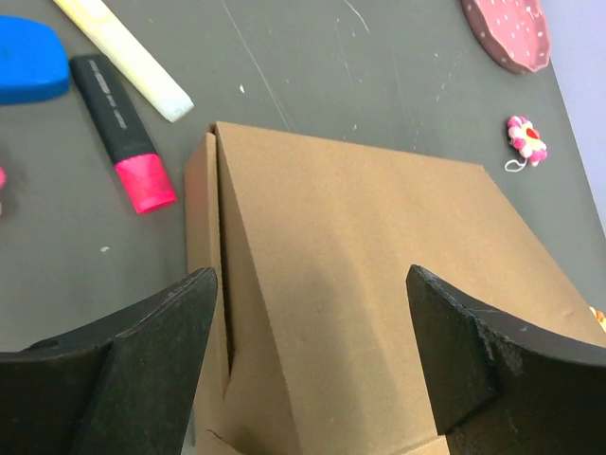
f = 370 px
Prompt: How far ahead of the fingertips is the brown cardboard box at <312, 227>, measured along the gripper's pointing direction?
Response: ~4.7 cm

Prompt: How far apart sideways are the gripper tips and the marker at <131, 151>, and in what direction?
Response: left 11.0 cm

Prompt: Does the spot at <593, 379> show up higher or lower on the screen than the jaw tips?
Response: lower

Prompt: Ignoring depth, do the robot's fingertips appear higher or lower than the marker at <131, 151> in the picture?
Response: lower

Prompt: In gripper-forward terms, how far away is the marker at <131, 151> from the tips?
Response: ~9.8 cm

